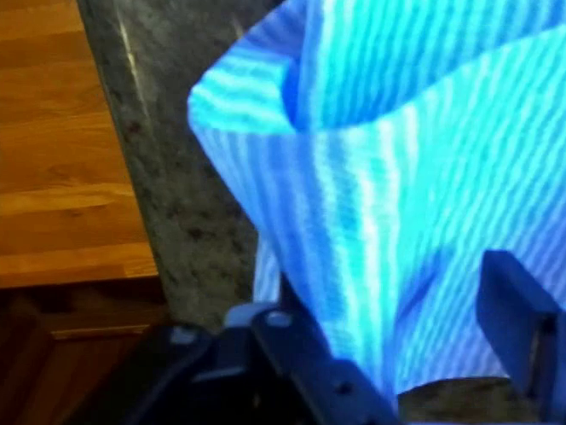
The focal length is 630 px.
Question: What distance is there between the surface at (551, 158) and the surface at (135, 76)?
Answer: Close to 129 millimetres.

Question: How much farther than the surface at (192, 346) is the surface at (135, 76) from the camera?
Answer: It's 89 millimetres deeper.

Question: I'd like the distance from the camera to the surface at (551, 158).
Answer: 172 millimetres from the camera.

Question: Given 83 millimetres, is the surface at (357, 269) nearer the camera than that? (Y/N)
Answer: N

